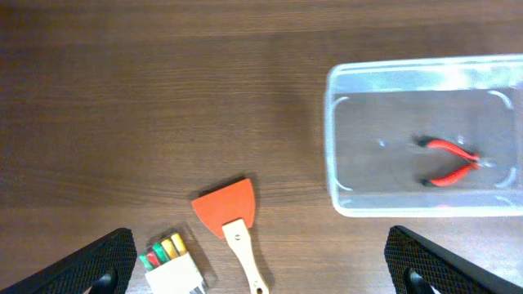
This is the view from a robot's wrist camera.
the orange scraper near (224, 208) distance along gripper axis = 25.5 centimetres
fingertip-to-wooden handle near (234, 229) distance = 32.5 centimetres
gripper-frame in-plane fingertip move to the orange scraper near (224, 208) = Left 5.9 centimetres and down 19.2 centimetres
